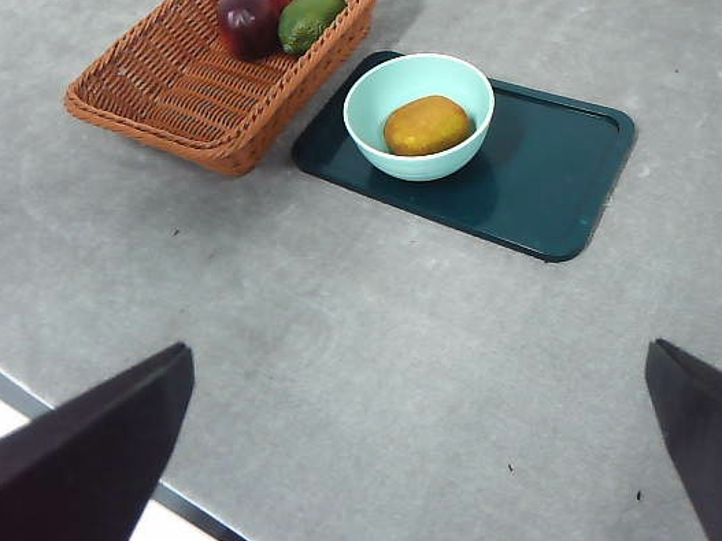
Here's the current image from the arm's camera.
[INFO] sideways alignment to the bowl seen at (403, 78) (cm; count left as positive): 1.4
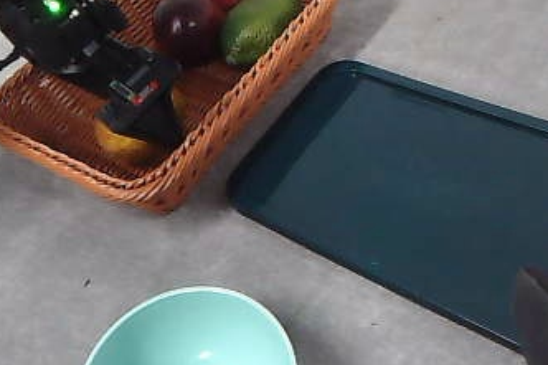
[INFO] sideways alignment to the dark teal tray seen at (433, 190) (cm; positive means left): -12.9
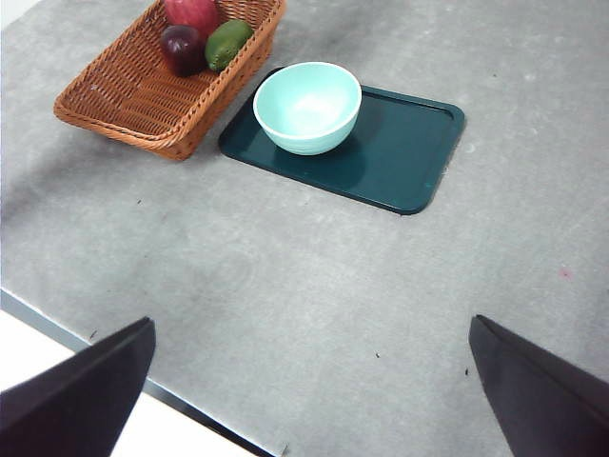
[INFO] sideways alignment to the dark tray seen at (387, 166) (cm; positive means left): -8.4
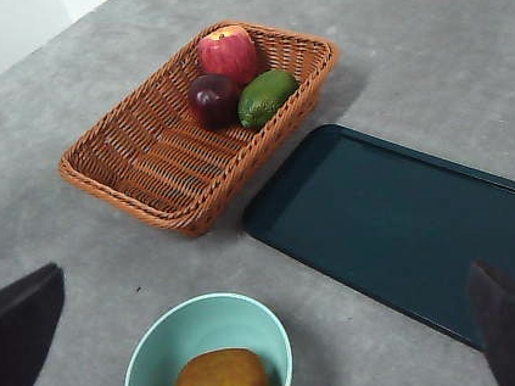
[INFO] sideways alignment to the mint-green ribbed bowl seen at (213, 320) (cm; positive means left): 4.2
